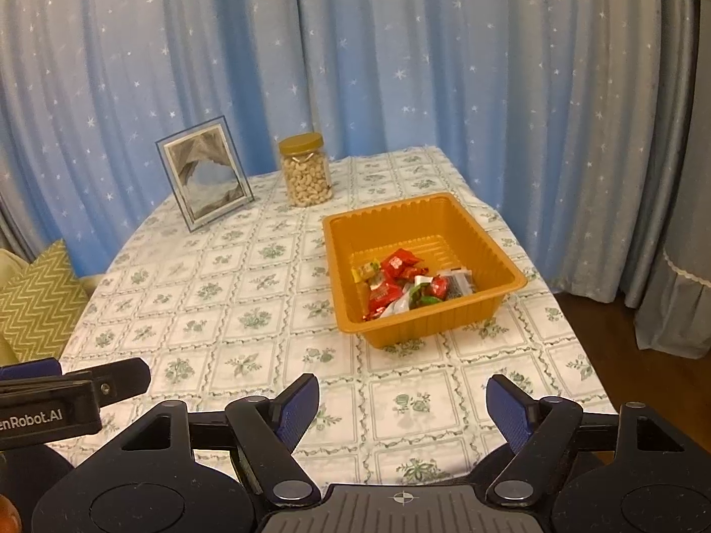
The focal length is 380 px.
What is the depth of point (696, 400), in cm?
107.6
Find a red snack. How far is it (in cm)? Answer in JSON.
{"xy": [438, 286], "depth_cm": 47.4}
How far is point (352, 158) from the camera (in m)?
0.98
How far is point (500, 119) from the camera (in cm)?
105.2
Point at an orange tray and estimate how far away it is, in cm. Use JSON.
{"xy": [433, 227], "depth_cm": 61.9}
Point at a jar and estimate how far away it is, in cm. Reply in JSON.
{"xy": [307, 174], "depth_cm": 73.0}
